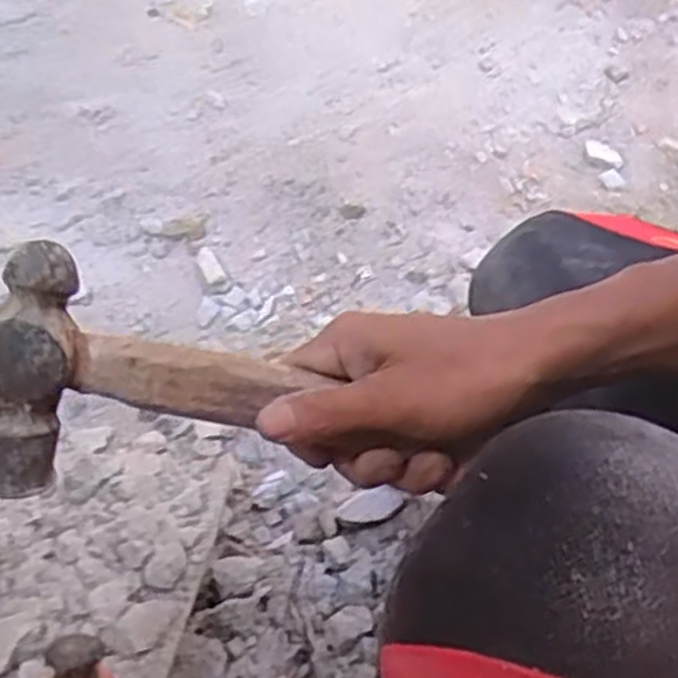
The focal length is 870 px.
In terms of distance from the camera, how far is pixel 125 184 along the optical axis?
960 millimetres

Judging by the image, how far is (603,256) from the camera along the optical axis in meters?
0.535

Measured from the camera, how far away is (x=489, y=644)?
0.676ft

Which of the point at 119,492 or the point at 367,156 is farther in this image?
the point at 367,156

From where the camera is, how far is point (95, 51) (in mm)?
1122

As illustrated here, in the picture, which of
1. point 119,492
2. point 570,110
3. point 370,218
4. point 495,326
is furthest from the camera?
point 570,110

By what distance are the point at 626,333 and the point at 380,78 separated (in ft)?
2.500

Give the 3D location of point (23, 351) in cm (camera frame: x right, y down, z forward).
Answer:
(-12.5, 0.5, 37.1)

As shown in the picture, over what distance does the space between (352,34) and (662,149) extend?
1.344ft

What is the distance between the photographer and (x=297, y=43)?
1100mm

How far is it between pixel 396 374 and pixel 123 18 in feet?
3.066

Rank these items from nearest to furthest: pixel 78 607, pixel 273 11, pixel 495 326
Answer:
pixel 495 326
pixel 78 607
pixel 273 11

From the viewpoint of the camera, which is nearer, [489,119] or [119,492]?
[119,492]

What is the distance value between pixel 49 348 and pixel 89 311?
513 millimetres

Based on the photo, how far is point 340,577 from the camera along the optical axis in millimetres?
689

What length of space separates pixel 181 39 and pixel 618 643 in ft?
3.391

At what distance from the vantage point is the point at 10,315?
0.372 m

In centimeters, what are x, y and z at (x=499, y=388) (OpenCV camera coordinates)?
(6.9, 2.1, 36.8)

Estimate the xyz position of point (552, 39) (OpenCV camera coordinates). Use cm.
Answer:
(27.7, -38.9, 110.7)

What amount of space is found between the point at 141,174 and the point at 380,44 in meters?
0.346

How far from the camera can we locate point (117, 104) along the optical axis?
1042 millimetres

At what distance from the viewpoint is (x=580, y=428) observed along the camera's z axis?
0.769 ft
